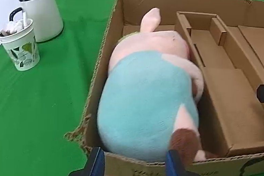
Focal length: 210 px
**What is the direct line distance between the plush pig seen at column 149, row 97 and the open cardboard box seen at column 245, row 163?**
9.8 cm

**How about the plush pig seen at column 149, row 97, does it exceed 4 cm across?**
Yes

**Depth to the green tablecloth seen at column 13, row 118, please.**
27.0 cm

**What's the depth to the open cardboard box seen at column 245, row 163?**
15.3 cm

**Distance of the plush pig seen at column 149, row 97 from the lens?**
15.3 cm

